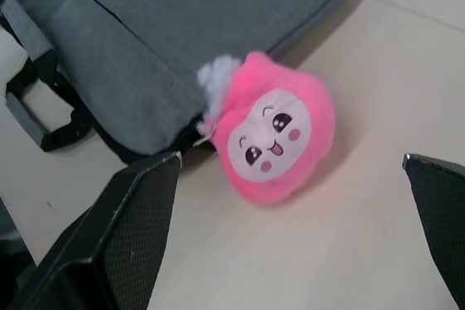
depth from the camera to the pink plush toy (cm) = 20.3
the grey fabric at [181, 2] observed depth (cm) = 29.7
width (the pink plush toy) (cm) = 8.1
